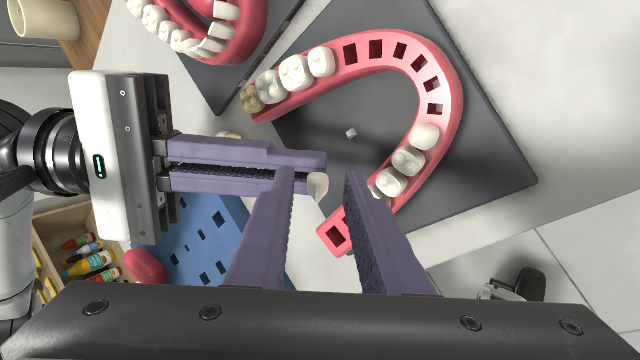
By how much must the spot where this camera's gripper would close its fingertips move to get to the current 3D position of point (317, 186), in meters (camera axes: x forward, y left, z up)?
(-0.001, 0.001, -0.001)

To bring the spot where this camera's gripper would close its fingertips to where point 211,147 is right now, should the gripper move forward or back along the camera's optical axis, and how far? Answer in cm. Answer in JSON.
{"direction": "forward", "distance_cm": 2.2}

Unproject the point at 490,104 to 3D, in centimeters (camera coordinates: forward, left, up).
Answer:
(25.8, -14.1, 6.2)

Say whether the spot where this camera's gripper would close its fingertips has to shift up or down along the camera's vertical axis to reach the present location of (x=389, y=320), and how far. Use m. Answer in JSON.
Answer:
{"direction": "down", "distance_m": 0.028}

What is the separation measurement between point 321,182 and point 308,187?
14 mm

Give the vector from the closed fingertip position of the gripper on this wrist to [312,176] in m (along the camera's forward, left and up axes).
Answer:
(0.011, 0.005, 0.006)

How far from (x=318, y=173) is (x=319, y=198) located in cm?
2.2

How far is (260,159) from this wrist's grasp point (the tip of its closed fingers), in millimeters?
53

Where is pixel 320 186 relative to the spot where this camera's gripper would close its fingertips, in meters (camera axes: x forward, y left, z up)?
(0.000, -0.001, -0.001)

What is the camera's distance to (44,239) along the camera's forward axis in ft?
5.82

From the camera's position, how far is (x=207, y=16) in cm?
37.2

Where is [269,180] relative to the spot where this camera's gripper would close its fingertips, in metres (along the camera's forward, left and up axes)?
(0.031, 0.038, 0.003)

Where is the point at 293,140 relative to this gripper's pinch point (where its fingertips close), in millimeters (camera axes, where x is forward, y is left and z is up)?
(172, 32, 51)

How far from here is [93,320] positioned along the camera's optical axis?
6.4cm

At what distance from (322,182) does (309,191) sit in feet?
0.04

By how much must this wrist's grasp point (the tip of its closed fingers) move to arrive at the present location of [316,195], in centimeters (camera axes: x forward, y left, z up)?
(0.2, 0.2, -0.7)

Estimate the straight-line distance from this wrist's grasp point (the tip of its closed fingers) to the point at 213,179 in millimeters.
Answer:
87

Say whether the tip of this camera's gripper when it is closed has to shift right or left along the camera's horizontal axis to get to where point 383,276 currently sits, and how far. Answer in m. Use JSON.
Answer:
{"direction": "right", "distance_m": 0.022}

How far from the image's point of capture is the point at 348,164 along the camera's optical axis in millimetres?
346

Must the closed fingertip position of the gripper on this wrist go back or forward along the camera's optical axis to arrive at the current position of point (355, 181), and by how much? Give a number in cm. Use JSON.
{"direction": "back", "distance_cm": 2.3}
